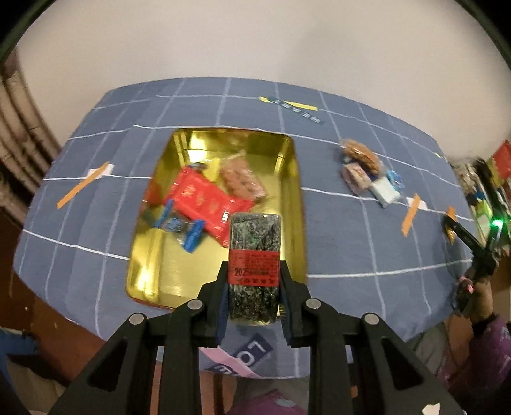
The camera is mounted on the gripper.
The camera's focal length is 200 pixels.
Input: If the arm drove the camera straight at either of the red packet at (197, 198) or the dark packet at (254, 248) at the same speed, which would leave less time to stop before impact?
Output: The dark packet.
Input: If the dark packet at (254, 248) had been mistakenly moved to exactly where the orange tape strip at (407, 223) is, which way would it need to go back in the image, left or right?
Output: Left.
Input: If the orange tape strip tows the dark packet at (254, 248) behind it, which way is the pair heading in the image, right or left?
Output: Right.
